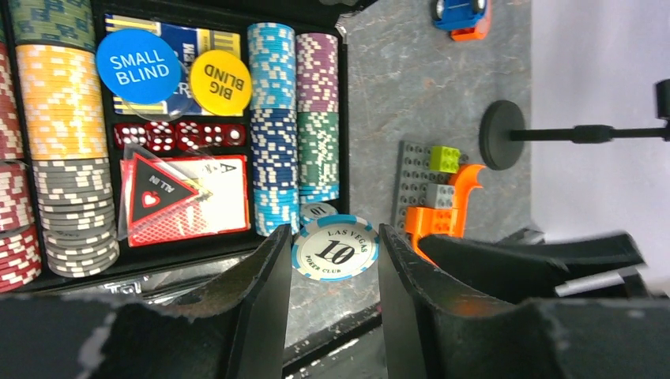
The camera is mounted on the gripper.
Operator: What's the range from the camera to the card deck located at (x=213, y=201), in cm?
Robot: 28.0 centimeters
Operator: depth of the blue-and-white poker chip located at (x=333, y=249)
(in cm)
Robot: 14.7 centimeters
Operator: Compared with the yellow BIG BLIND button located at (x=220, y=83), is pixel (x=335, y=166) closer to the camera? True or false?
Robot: false
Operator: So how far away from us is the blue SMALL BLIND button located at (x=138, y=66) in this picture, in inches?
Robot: 9.1 inches
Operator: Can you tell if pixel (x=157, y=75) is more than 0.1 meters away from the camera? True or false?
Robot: true
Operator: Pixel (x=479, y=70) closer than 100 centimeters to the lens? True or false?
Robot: true
